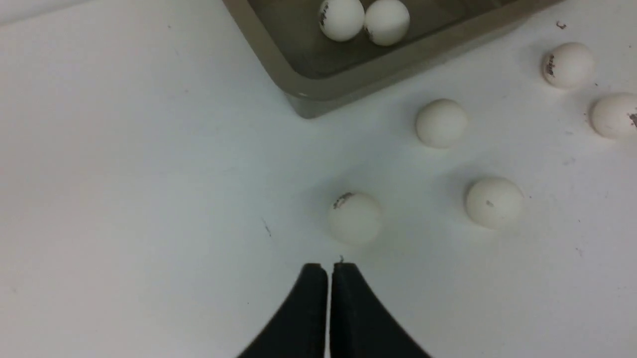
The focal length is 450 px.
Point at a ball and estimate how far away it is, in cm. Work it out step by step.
Location: (494, 197)
Edge pixels: (483, 225), (506, 179)
Size in pixels = sqrt((506 - 483)^2 + (225 - 179)^2) = 51 px
Actual size: about 3.8 cm
Distance = focal length * actual size / size in pixels = 450 * 3.8 / 51 = 33.5 cm
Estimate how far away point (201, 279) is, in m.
0.31
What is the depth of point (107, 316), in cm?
29.3
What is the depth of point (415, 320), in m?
0.32
